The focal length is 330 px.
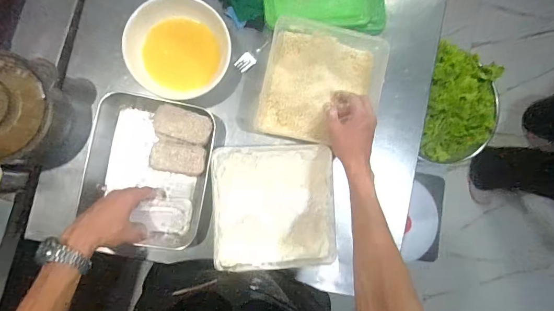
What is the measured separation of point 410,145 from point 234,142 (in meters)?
0.350

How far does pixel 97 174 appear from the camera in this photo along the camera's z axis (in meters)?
0.592

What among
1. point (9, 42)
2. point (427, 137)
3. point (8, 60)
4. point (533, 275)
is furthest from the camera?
point (533, 275)

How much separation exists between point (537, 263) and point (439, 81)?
3.306 ft

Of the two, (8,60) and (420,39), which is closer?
(8,60)

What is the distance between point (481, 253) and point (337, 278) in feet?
4.264

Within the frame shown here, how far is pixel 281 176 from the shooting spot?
61.0cm

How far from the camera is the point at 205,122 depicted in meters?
0.583

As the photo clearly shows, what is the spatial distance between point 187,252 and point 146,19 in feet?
1.384

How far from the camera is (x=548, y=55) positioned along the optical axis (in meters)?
1.289

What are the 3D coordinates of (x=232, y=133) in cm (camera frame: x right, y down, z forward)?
(-8.5, -4.3, 63.8)

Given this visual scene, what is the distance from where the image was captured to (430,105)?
33.66 inches

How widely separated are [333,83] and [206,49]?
9.61 inches

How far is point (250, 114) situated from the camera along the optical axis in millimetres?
643

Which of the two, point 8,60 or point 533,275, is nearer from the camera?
point 8,60

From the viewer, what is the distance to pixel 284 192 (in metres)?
0.612

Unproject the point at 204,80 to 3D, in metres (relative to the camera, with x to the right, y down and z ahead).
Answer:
(-0.134, -0.139, 0.615)

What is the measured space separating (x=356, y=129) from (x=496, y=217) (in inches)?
51.15

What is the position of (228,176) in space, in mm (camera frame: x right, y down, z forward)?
(-87, 37, 596)

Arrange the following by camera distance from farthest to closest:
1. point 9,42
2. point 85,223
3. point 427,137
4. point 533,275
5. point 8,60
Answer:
point 533,275, point 427,137, point 9,42, point 8,60, point 85,223

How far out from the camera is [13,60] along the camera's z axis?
1.653 feet

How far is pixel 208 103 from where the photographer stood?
62.8 centimetres

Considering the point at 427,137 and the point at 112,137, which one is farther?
the point at 427,137
